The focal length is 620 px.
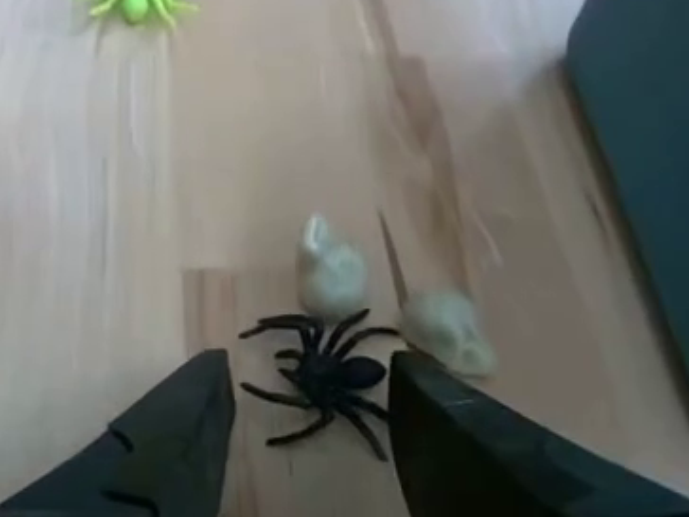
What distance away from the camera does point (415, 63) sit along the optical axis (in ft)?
0.505

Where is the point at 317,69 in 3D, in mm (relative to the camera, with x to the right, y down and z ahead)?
(-7, -43, 143)

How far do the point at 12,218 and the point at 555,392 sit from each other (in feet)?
0.342

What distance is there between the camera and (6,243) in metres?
0.100

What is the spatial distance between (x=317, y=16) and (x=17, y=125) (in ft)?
0.249

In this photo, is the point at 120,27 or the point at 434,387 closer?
the point at 434,387

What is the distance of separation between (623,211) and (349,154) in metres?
0.065

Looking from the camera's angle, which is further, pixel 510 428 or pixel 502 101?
pixel 502 101

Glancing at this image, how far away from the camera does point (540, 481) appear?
2.60 inches

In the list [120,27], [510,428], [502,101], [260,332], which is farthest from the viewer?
[502,101]

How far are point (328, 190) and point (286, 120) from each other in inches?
0.75

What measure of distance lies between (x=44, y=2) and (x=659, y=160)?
134 mm

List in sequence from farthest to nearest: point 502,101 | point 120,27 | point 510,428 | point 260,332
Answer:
point 502,101, point 120,27, point 260,332, point 510,428

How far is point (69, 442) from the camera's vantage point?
0.289ft

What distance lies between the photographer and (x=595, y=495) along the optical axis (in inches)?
2.50

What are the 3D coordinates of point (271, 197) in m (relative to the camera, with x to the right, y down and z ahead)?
(-0.015, -0.012, 0.122)

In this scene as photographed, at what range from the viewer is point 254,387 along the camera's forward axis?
0.101 metres

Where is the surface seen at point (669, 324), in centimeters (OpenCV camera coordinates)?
(6.7, 1.4, 13.7)

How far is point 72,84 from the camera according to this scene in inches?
4.72

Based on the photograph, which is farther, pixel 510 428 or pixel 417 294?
pixel 417 294

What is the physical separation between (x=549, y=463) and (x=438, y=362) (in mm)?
46

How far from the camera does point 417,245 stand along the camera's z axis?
127 millimetres

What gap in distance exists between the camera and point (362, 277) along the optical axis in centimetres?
11.8
